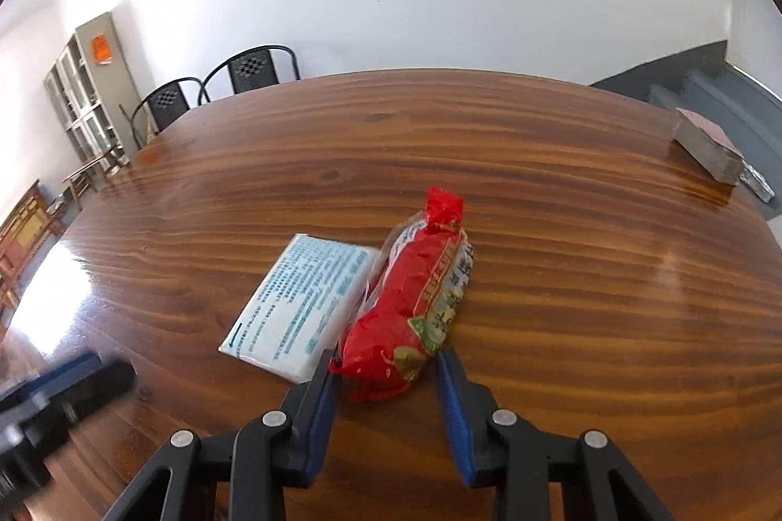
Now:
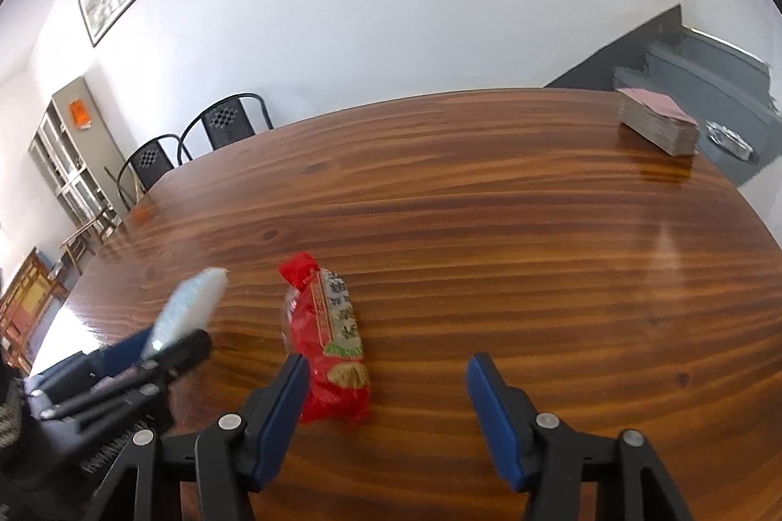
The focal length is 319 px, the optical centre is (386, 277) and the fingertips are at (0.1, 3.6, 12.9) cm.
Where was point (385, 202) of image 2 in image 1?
[456, 162]
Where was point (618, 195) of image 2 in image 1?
[670, 203]
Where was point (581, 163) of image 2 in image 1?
[640, 167]
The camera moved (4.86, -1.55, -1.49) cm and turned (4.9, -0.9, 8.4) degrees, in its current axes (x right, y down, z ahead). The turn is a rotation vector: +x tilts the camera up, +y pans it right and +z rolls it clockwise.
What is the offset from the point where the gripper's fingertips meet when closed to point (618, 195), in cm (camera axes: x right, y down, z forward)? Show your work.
In image 1: (670, 203)
Lens distortion: too large to triangulate
Depth ≈ 20.0 cm
Right of the camera ≈ 18.6 cm
Down from the camera ≈ -6.7 cm
Offset = (right, down, depth) - fingertips = (18.6, -6.7, 20.0) - (0.1, 3.6, 12.9) = (18.5, -10.3, 7.1) cm
Between the fingers? no
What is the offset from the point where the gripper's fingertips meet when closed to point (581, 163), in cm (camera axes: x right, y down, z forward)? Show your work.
In image 1: (640, 167)
Lens distortion: too large to triangulate
Depth ≈ 23.7 cm
Right of the camera ≈ 17.7 cm
Down from the camera ≈ -10.4 cm
Offset = (right, down, depth) - fingertips = (17.7, -10.4, 23.7) - (0.1, 3.6, 12.9) = (17.6, -14.0, 10.8) cm
Between the fingers? no
